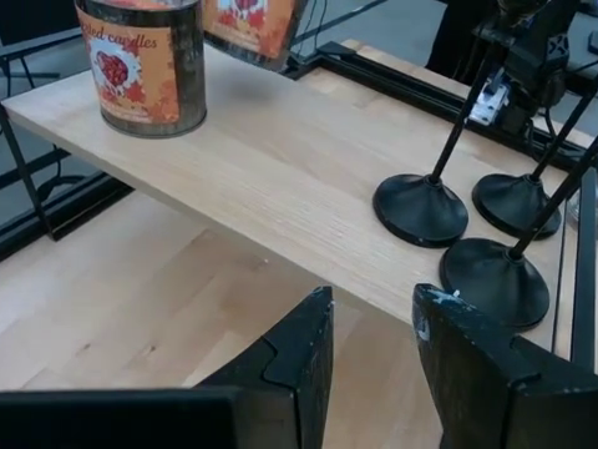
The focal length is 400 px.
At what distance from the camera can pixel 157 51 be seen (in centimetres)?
25.5

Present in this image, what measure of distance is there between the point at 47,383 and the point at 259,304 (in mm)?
171

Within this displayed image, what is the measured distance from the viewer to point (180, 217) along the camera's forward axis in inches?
17.66

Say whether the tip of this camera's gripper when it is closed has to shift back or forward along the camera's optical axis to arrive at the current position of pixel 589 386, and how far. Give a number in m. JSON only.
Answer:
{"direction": "back", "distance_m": 0.056}

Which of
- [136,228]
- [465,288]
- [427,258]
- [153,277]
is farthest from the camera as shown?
[136,228]

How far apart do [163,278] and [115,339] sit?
0.227 feet

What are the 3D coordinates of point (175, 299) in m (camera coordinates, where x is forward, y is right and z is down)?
(0.375, -0.111, 0.068)

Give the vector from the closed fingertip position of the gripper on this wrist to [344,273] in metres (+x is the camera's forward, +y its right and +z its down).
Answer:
(0.125, 0.007, 0.008)

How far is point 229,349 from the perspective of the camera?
347 millimetres

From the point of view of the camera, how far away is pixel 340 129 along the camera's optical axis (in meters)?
0.34

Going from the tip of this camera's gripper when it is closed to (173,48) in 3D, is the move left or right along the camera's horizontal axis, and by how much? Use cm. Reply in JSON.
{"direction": "left", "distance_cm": 9.7}

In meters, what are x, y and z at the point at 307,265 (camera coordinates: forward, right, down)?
(0.235, 0.005, 0.024)

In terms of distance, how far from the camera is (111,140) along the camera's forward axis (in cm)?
29.0

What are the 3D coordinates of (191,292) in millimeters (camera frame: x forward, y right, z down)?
(384, -99, 63)

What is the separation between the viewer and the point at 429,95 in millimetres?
720

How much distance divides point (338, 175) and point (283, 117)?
0.08m

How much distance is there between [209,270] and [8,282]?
16.9 cm

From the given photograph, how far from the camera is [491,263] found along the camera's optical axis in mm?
232

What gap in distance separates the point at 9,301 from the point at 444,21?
3.218 ft

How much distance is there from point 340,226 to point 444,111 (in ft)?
1.71

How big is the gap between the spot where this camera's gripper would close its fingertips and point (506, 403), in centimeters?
5.2

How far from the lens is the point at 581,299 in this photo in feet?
0.64

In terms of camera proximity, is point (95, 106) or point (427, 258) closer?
point (427, 258)

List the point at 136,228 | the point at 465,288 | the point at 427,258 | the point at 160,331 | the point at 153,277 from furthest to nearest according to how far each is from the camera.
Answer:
the point at 136,228 > the point at 153,277 > the point at 160,331 > the point at 427,258 > the point at 465,288

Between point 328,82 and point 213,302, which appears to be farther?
point 328,82

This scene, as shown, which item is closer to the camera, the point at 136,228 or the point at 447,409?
the point at 447,409

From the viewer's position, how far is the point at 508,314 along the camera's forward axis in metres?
0.22
